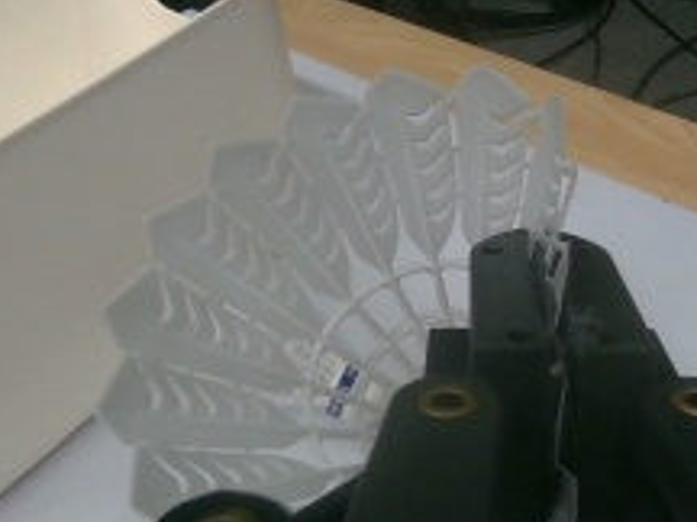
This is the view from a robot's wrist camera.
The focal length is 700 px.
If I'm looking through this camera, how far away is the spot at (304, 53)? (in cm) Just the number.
55
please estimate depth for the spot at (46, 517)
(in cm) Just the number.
31
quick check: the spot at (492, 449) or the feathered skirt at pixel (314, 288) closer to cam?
spot at (492, 449)
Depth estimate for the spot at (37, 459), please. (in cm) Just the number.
32
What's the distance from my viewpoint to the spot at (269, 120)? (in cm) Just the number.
32
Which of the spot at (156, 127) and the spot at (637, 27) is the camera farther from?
spot at (637, 27)
